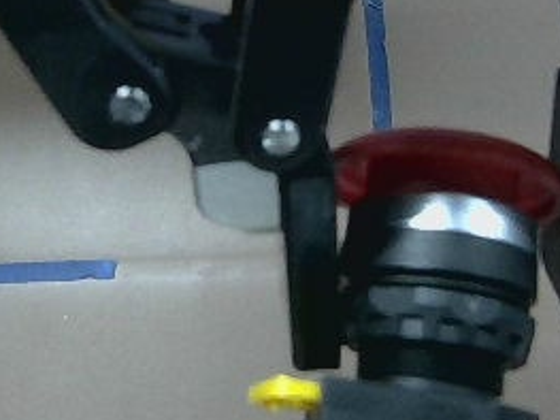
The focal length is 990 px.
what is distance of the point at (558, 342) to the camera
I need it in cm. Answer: I'd estimate 48.0 cm.
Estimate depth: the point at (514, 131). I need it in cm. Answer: 50.3 cm.
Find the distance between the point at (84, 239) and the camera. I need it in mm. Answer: Its depth is about 502 mm.
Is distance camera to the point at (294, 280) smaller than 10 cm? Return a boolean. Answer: False
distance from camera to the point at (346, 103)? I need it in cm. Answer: Its depth is about 51.1 cm.
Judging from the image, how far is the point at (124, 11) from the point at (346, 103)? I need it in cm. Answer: Somewhere around 37.9 cm.
